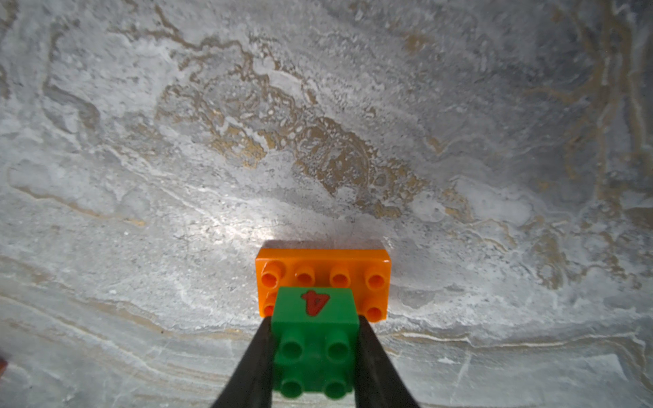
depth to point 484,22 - 0.088 meters
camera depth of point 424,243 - 0.113 meters
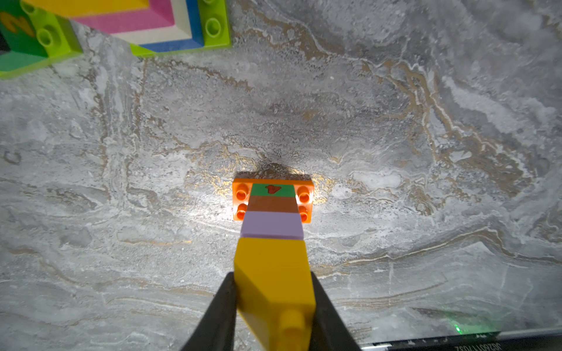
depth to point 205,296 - 0.201 meters
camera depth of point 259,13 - 0.126 meters
